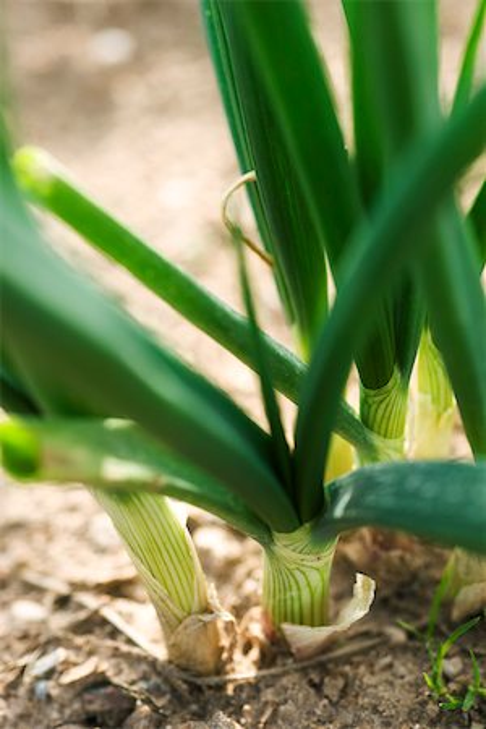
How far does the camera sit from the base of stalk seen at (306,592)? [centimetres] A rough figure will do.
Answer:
That's 50 centimetres.
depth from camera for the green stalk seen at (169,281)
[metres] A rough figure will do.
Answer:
Its depth is about 0.47 metres.
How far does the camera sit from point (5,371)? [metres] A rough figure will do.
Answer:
I'd estimate 0.44 metres.
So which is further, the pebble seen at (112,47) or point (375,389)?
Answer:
I'd go with the pebble seen at (112,47).
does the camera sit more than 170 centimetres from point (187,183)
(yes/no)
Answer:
no
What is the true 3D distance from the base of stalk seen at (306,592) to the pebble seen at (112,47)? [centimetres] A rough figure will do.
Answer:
approx 48 centimetres
